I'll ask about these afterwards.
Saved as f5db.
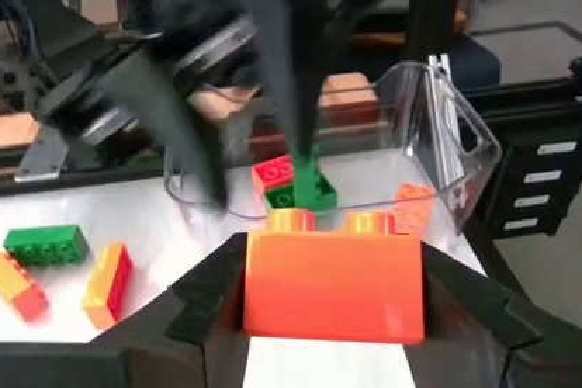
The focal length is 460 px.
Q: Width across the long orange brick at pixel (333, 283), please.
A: Approximately 0.7 in
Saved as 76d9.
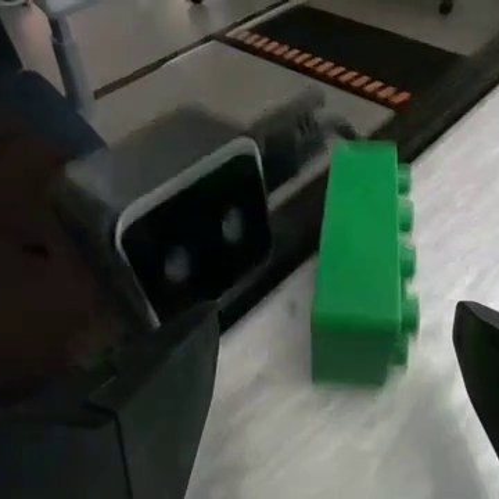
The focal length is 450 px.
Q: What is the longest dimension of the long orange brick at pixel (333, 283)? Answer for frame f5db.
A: Approximately 1.2 in
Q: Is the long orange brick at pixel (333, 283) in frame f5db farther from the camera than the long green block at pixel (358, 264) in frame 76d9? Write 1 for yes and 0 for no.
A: 0
